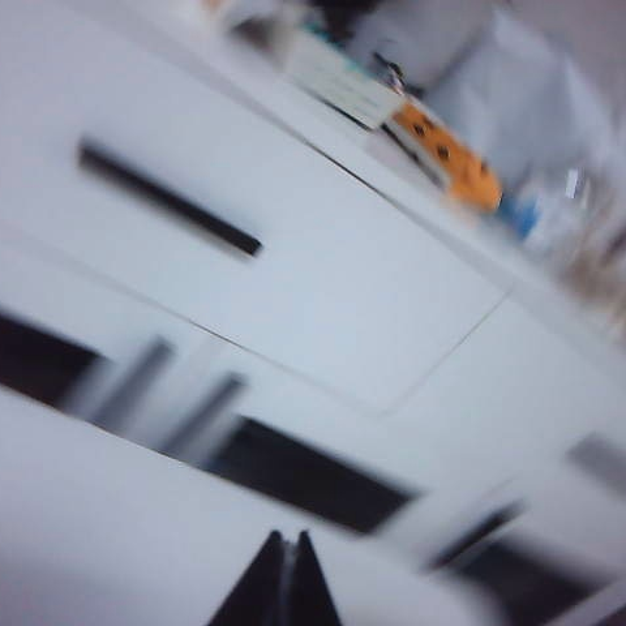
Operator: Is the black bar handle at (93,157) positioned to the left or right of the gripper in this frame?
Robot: It's left for the black bar handle at (93,157).
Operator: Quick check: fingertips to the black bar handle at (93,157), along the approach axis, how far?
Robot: Looks like 0.369 meters.
